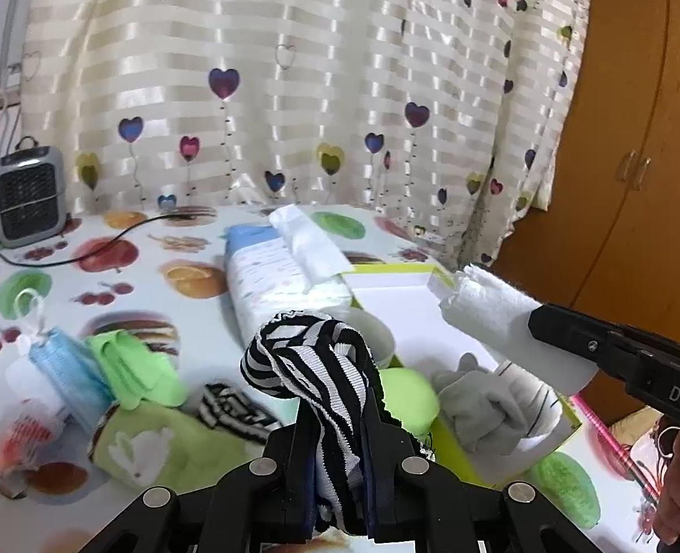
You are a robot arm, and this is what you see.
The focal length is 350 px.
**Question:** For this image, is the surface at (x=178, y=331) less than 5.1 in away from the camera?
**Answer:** Nope.

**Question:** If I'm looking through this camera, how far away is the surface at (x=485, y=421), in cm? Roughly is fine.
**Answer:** It's roughly 23 cm from the lens.

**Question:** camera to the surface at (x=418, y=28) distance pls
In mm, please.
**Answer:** Its depth is about 640 mm.

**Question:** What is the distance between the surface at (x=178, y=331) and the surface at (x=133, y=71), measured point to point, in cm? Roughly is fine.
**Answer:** About 47 cm, straight-line.

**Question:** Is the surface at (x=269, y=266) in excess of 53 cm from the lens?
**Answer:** Nope.

